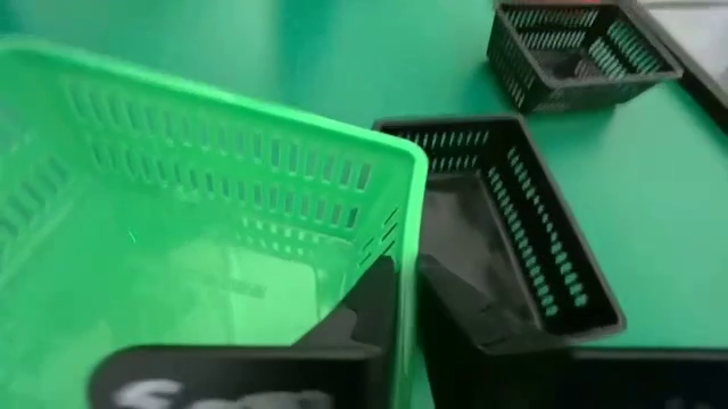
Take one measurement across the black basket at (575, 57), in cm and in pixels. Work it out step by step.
Physical size ≈ 16.3 cm
Opposite edges: (488, 57), (671, 57)
Apparent size = 671 − 488 = 183 px
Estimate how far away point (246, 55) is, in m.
0.312
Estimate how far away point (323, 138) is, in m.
0.132
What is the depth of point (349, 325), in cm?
6.5
